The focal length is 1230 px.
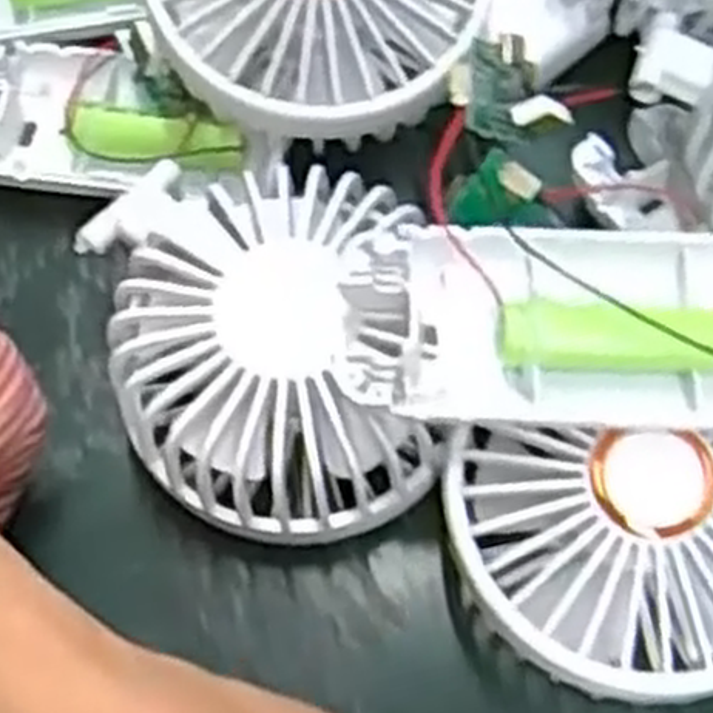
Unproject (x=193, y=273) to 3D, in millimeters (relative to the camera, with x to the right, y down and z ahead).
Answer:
(-37, -19, 283)

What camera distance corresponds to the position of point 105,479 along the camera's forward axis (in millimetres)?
312

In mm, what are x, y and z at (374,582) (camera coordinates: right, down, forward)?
(4, 55, 302)

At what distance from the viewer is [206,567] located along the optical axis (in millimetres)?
307

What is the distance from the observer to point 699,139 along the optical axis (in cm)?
29.7

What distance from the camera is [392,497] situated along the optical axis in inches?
11.33

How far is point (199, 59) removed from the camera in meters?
0.297

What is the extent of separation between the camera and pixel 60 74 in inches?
13.84

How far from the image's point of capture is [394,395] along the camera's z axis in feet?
0.844

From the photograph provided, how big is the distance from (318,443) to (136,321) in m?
0.050

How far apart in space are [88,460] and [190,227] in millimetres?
66

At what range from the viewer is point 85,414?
1.038ft

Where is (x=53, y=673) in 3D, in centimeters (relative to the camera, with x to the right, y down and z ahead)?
(-5.2, 5.4, 21.4)

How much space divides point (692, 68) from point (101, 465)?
177 mm

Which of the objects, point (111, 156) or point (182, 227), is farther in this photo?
point (111, 156)

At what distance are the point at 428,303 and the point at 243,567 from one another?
84mm

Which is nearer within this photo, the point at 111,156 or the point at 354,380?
the point at 354,380

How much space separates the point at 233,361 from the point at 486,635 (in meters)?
0.093

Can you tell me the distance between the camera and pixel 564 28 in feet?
1.103

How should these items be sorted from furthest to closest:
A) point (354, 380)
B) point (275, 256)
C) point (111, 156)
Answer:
point (111, 156) > point (275, 256) > point (354, 380)

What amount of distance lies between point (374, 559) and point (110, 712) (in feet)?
0.335

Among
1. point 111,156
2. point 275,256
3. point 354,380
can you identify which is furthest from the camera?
point 111,156

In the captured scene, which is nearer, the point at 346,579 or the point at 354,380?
the point at 354,380
